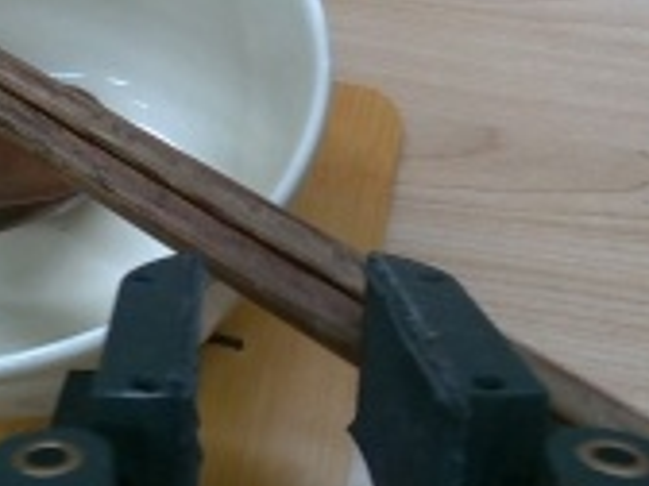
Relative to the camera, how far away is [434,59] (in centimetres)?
24.3

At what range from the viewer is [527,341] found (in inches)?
7.81

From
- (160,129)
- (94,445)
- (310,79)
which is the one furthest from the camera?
(160,129)

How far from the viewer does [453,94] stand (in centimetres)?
23.6

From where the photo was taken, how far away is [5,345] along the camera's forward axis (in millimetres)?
177

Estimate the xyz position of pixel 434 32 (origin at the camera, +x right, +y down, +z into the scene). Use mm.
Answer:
(30, -60, 248)

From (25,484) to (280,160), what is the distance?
0.100m

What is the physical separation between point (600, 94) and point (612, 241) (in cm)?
4.7

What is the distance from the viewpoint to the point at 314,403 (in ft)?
0.600

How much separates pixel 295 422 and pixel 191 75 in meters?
0.082

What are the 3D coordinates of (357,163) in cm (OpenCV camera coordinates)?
(0.8, -2.0, 21.8)

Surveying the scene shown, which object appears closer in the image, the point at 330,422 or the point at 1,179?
the point at 1,179

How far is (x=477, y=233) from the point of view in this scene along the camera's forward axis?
213 millimetres

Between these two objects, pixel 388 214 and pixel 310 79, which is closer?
pixel 310 79

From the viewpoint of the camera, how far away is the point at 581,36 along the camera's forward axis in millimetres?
251

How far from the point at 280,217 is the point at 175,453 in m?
0.045

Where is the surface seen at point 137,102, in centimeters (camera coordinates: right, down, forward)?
(-4.5, -3.4, 19.9)

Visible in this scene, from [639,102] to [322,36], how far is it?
0.407 ft

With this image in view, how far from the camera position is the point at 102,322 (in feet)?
0.605

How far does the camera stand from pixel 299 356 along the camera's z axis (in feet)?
0.616

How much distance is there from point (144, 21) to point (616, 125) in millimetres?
127

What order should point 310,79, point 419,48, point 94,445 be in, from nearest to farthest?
1. point 94,445
2. point 310,79
3. point 419,48

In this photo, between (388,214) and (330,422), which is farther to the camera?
(388,214)
